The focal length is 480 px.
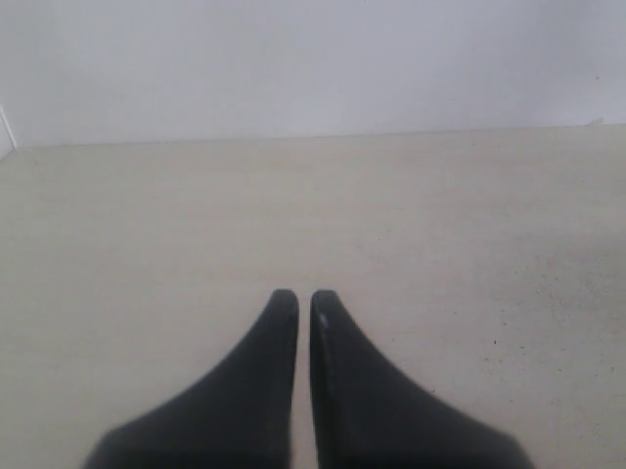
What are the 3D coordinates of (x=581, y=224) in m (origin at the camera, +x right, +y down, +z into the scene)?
(0.259, 0.011, 0.466)

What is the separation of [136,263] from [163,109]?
294 mm

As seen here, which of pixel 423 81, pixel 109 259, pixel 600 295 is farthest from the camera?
pixel 423 81

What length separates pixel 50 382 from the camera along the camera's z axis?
0.339 meters

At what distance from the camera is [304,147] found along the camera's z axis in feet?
2.181

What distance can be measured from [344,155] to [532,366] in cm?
37.0

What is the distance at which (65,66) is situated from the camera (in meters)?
0.642

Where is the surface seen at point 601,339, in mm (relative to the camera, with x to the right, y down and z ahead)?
(204, 89, 343)

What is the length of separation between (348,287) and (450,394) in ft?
0.405

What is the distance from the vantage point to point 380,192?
0.542 metres

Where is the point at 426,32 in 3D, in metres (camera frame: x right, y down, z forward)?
(0.144, -0.225, 0.604)

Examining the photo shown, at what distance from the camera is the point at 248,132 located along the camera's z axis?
0.691 metres

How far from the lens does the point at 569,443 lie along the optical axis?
0.916 feet

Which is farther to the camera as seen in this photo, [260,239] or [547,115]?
[547,115]

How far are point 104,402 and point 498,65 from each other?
57.7cm

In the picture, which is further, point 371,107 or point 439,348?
point 371,107

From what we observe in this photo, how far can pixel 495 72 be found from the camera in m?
0.630

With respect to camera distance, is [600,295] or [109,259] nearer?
[600,295]

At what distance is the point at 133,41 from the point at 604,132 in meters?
0.627

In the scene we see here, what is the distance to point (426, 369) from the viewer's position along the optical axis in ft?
1.080

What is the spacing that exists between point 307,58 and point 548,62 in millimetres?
307

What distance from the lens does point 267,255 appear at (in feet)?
1.486

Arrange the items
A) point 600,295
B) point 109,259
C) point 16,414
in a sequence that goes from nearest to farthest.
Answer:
point 16,414
point 600,295
point 109,259
